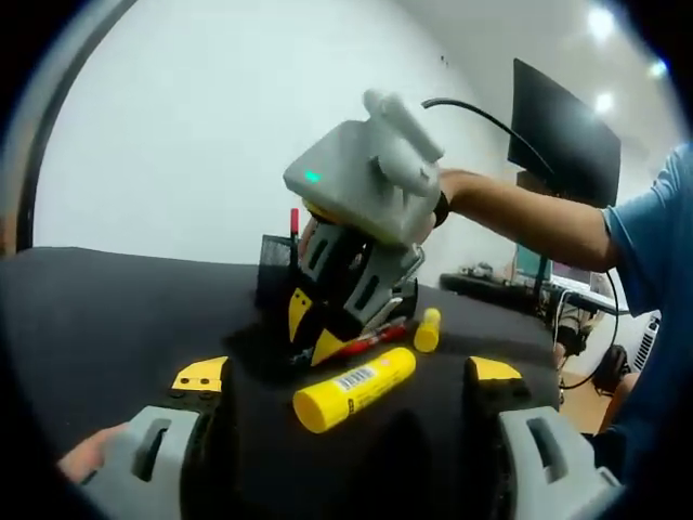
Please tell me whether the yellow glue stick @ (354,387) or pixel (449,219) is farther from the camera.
pixel (449,219)
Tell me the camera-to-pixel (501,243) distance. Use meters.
about 2.174 metres
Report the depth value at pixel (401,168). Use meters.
about 0.077 metres
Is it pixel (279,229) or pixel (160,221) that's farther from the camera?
pixel (279,229)
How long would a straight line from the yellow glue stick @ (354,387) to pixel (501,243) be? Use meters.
about 2.660 metres
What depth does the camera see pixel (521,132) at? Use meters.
about 0.431 metres
